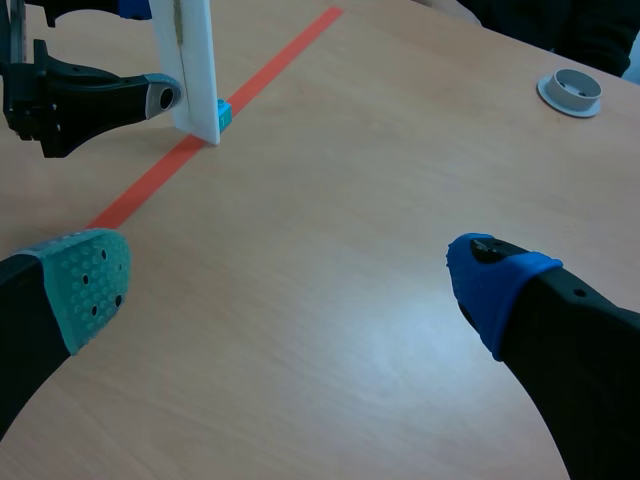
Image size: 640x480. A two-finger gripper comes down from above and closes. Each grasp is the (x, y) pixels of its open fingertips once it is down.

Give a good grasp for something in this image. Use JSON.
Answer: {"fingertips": [[540, 77], [600, 109]]}

